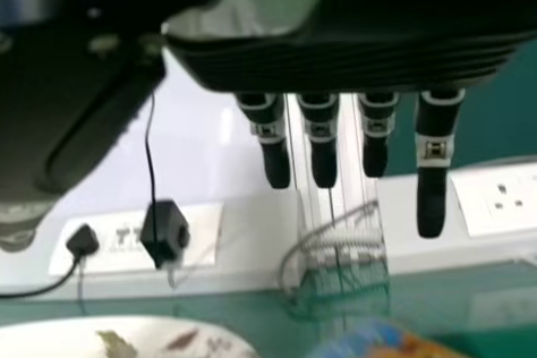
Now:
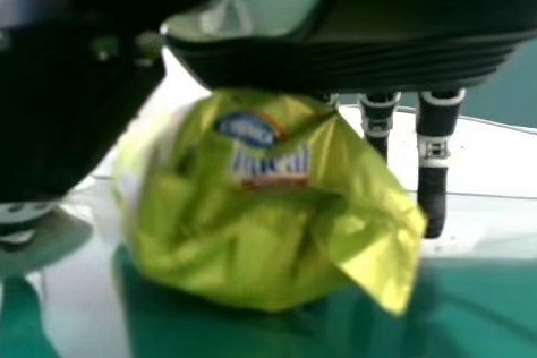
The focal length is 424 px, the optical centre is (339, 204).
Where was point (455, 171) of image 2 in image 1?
out of view
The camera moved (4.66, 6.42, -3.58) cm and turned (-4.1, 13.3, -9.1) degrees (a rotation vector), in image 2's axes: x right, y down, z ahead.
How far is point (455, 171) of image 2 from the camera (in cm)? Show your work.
Match in image 1: out of view, so can't triangulate
Depth by eye ~ 49.6 cm
